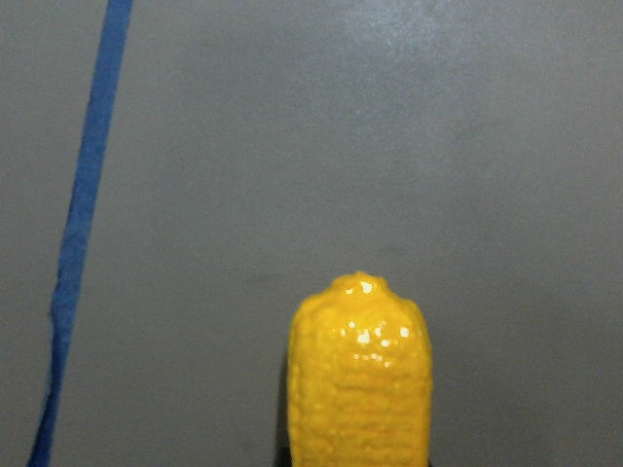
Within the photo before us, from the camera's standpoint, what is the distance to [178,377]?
17.2cm

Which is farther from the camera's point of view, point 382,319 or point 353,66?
point 353,66

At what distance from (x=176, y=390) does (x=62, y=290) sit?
0.060 meters

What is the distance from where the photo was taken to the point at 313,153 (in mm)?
180

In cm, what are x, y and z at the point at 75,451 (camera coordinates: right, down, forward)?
(-9.0, 8.4, 17.0)

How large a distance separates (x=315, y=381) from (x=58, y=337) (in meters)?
0.111

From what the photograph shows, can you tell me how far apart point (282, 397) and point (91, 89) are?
0.477ft

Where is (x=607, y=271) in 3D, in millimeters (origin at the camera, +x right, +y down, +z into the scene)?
(116, 16, 176)

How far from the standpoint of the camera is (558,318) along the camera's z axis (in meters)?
0.173

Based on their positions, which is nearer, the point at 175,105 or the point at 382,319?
the point at 382,319

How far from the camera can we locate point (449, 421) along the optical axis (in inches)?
6.65

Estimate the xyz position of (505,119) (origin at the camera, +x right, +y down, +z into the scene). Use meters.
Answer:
(0.078, -0.046, 0.181)

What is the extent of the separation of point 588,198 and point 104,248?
0.632 ft

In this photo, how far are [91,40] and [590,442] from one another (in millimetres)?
253

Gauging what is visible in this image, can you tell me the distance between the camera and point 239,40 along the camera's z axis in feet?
0.606

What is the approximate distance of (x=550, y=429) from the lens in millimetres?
169

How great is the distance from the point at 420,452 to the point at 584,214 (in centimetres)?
11.8

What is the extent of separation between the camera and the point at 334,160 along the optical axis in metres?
0.179

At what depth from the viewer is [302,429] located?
0.125 metres

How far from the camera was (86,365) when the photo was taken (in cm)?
17.3
